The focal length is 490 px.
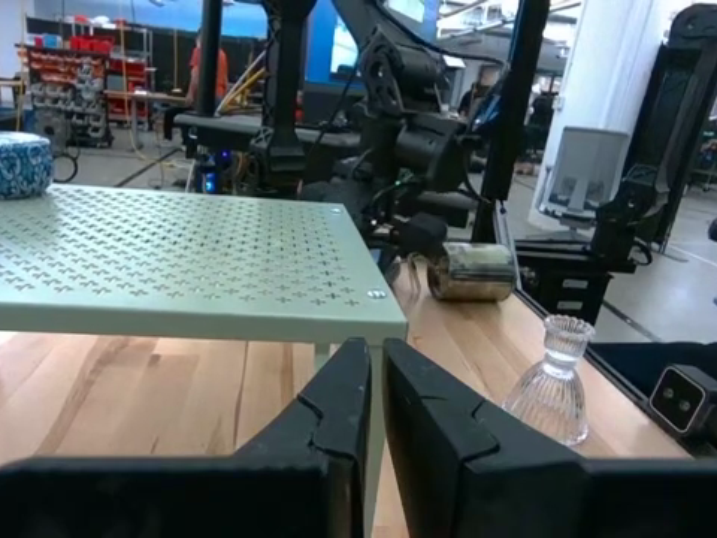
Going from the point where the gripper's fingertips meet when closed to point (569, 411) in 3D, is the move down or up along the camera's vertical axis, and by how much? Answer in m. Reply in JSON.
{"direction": "down", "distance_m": 0.082}

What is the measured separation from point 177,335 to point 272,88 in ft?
1.682

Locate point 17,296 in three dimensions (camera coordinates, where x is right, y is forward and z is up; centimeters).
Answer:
(-15.2, 20.5, -1.2)

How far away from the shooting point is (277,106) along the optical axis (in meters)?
0.651

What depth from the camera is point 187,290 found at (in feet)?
0.746

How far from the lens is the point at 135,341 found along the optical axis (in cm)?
38.2

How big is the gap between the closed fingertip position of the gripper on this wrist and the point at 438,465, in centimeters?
4.3

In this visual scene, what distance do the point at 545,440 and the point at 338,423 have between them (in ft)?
0.090

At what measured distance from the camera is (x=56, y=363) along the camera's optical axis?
1.136 ft

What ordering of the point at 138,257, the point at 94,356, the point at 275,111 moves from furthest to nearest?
1. the point at 275,111
2. the point at 94,356
3. the point at 138,257

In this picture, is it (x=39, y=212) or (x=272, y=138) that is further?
(x=272, y=138)

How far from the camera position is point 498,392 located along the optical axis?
38.1 centimetres

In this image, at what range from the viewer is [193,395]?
1.098 ft

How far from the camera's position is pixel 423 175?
0.532m

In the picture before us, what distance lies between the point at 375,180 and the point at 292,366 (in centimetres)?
26.1

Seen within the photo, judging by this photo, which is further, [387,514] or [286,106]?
[286,106]

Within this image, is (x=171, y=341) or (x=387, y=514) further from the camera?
(x=171, y=341)

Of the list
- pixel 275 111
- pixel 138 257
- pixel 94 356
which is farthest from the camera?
pixel 275 111

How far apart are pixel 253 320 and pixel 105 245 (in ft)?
0.390

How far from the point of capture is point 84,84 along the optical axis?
9.440ft

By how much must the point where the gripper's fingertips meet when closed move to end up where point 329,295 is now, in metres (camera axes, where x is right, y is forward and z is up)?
(-0.019, 0.125, 0.007)

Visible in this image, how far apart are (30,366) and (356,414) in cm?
36.5

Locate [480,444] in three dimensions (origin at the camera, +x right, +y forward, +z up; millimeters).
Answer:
(15, 62, -22)

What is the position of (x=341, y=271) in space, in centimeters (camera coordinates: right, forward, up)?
(-1.0, 26.2, -0.1)

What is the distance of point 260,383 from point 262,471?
33.5 cm

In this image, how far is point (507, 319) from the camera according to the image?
1.604 feet

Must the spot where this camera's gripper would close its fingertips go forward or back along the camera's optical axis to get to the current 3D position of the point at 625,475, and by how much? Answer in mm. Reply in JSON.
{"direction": "back", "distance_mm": 74}
